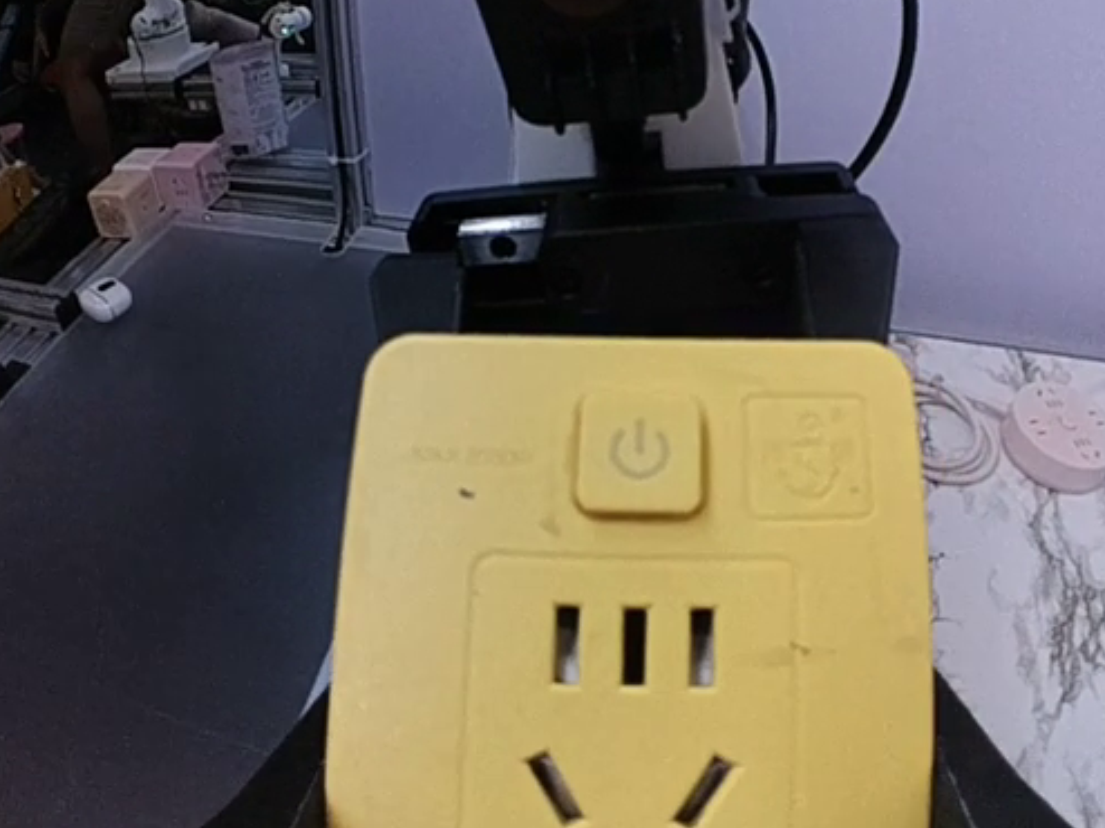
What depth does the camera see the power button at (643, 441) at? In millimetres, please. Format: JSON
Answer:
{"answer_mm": 71}
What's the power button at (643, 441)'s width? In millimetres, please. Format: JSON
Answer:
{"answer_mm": 11}
